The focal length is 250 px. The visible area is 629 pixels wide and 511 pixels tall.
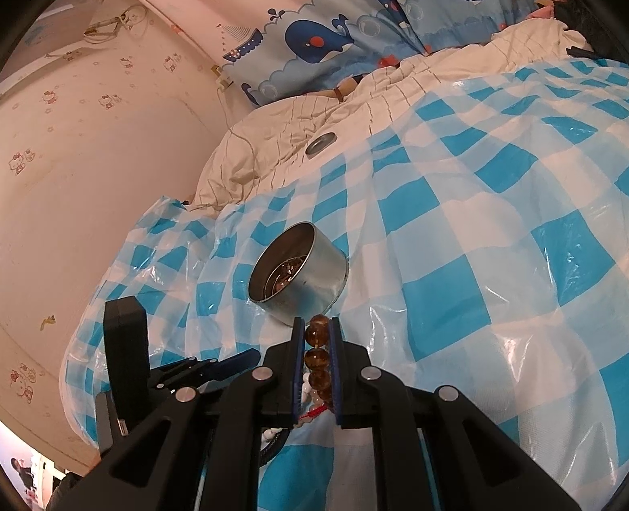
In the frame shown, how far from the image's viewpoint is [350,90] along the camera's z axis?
747 mm

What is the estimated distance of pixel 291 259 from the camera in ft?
0.896

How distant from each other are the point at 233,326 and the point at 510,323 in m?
0.249

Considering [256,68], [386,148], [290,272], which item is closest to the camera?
[290,272]

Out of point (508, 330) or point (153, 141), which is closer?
point (508, 330)

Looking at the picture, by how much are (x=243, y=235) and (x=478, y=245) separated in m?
0.332

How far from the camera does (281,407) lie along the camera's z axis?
60mm

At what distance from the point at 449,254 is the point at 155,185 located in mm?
974

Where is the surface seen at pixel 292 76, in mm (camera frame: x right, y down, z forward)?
(-88, -714, 797)

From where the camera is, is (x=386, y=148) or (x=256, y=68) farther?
(x=256, y=68)

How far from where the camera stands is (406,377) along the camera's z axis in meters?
0.122

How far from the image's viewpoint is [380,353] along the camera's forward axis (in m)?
0.144

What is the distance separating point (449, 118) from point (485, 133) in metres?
0.088

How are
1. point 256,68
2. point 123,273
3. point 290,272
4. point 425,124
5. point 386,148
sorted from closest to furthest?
point 290,272, point 425,124, point 386,148, point 123,273, point 256,68

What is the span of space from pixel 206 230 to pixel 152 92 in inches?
37.67

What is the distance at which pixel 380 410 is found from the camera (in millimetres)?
56

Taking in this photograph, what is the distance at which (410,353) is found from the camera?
13.1cm

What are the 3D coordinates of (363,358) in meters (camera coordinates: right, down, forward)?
(0.018, 0.038, 0.084)

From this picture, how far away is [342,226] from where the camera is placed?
0.276m

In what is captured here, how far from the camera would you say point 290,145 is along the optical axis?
75.5cm

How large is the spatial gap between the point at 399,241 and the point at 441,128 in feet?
0.712

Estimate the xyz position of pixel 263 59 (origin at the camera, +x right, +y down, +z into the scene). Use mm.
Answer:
(-201, -780, 746)

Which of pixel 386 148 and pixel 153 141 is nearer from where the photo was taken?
pixel 386 148
